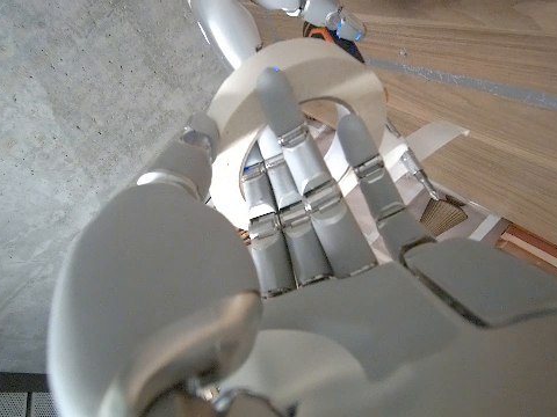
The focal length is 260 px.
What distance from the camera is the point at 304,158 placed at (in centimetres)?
11.0

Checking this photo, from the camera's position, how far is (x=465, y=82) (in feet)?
1.356

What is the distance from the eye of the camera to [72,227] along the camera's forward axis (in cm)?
87.3

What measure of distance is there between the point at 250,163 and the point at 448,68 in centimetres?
42.7

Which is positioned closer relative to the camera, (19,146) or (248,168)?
(248,168)

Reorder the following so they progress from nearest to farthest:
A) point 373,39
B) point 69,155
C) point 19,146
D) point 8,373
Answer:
point 373,39 < point 19,146 < point 69,155 < point 8,373

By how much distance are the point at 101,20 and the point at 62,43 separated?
4.54 inches

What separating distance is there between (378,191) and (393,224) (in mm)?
17

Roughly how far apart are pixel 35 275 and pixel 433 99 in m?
1.284

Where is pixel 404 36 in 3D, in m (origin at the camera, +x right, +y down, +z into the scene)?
(0.201, -0.254, 0.437)

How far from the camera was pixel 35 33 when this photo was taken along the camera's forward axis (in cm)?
60.6

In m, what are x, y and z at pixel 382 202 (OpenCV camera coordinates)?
(0.046, -0.002, 0.119)

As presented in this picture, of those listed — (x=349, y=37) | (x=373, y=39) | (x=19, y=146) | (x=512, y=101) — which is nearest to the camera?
(x=349, y=37)

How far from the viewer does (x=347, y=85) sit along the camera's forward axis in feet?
0.453

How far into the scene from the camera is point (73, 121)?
0.734 meters

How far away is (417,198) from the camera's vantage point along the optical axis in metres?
0.633

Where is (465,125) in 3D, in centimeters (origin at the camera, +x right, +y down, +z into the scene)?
(31.5, -12.9, 46.5)

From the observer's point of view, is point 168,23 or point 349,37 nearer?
point 349,37

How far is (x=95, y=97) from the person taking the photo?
0.740 meters

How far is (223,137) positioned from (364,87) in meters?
0.080

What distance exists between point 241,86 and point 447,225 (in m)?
0.592

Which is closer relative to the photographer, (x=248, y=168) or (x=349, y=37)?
(x=248, y=168)

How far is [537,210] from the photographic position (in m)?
0.470
